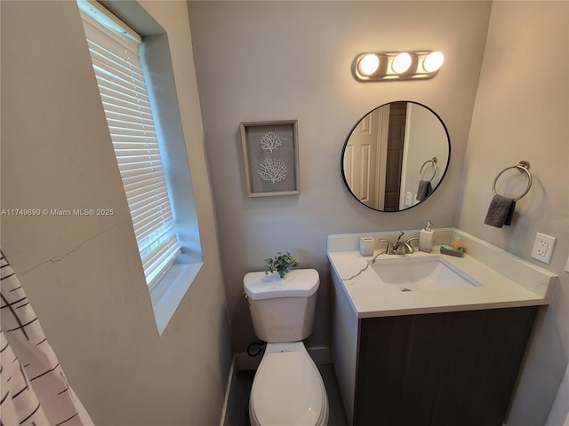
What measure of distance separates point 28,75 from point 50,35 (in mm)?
108

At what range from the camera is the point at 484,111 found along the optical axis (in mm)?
1215

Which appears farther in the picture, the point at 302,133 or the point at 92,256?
the point at 302,133

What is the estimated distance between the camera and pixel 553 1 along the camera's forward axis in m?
0.89

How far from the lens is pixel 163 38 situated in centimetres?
88

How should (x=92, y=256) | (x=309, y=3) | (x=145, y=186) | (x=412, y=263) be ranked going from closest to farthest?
(x=92, y=256) < (x=145, y=186) < (x=309, y=3) < (x=412, y=263)

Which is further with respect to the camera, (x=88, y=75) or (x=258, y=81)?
(x=258, y=81)

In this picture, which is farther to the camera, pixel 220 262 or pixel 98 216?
pixel 220 262

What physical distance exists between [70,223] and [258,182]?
973 millimetres

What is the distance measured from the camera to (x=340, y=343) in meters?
1.35

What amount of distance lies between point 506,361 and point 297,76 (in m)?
1.75

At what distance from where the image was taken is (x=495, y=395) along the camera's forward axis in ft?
3.74

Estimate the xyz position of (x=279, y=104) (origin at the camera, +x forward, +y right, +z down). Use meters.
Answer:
(1.24, -0.03, -0.60)

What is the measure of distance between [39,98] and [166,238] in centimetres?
72

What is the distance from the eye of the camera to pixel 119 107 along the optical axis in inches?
30.6

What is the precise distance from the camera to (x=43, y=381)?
281mm

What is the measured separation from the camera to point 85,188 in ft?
1.50

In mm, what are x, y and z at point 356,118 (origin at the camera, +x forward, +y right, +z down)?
(1276, 409, -534)

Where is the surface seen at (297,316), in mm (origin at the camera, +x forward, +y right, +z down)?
(1335, 76, 611)

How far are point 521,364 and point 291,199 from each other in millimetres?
1408

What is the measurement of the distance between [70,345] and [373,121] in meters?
1.44

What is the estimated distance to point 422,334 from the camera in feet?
3.30

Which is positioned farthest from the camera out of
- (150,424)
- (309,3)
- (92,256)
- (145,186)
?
(309,3)
